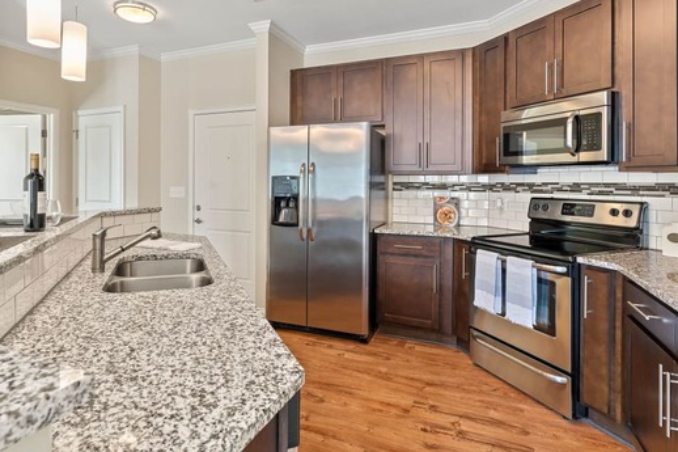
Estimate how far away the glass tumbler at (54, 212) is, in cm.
185.7
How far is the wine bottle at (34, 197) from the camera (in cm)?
161.2
